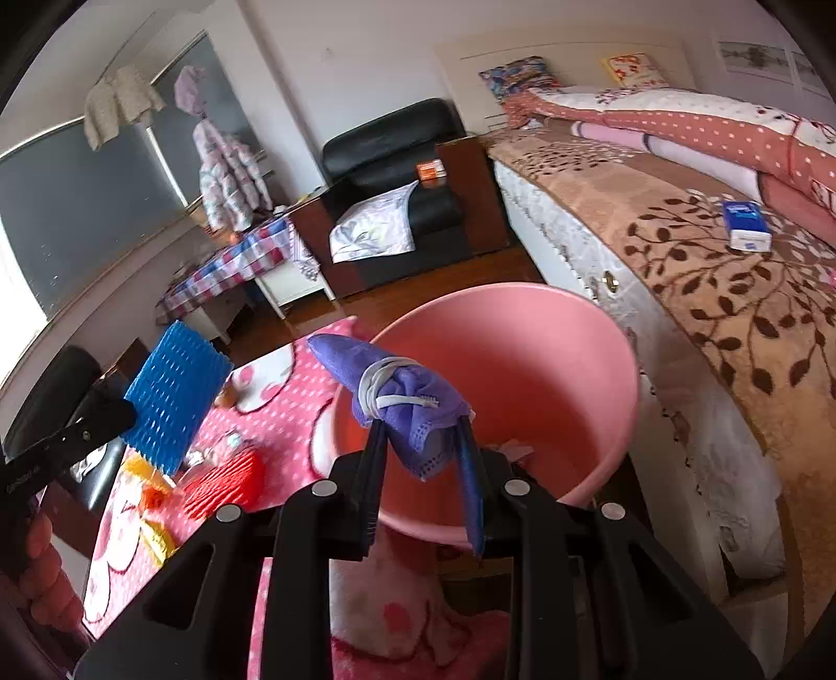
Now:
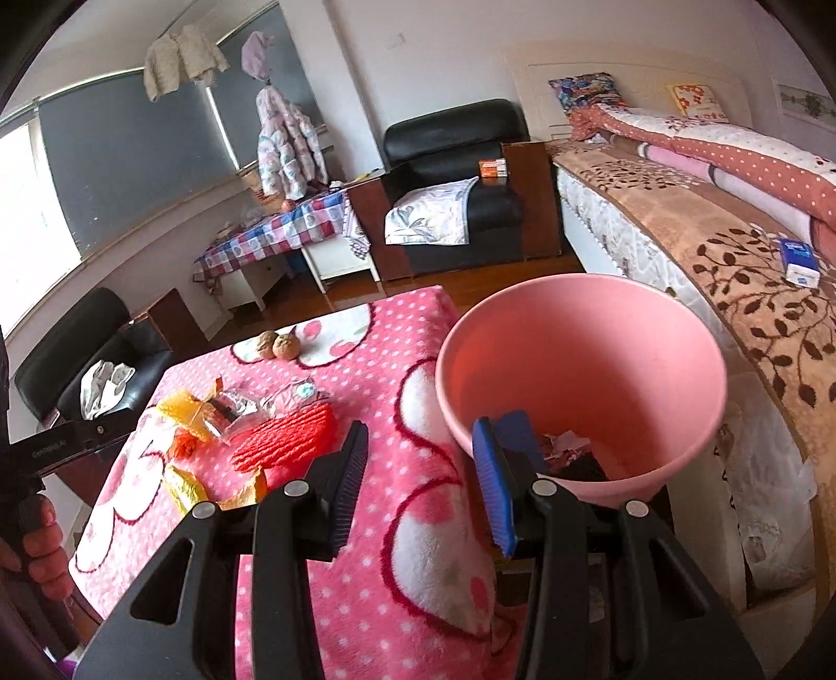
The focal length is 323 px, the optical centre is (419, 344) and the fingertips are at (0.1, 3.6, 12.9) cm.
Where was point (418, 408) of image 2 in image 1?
[324, 449]
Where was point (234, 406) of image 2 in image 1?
[185, 458]
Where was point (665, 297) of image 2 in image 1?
[576, 300]
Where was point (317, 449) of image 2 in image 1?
[244, 495]
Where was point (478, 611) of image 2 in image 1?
[394, 634]
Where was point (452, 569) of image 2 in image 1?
[357, 599]
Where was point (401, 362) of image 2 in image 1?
[315, 403]
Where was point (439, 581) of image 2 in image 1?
[344, 611]
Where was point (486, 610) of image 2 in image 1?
[407, 632]
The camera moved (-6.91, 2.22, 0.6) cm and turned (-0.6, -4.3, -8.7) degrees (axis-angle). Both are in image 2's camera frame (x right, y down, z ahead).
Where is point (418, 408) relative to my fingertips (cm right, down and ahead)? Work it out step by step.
In image 1: (324, 449)
Lens distortion: too large to triangulate
Depth by eye ≈ 24.4 cm
Right of the camera = (x − centre x) × depth / focal length = (418 − 419) × 24.4 / 323 = -0.1 cm
Down from the camera = (y − centre y) × depth / focal length = (408 − 344) × 24.4 / 323 = 4.8 cm
From the fingertips = (right, down, depth) − fingertips = (-0.1, 4.8, 24.4) − (0.1, 3.6, 12.9) = (-0.2, 1.2, 11.5) cm
Between the fingers? no
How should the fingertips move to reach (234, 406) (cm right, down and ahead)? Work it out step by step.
In image 1: (185, 458)
Lens distortion: too large to triangulate
Depth by eye ≈ 29.7 cm
Right of the camera ≈ -19.6 cm
Down from the camera ≈ 6.5 cm
From the fingertips = (right, down, depth) − fingertips = (-19.6, 6.5, 29.7) − (0.1, 3.6, 12.9) = (-19.7, 2.9, 16.8) cm
Between the fingers? no
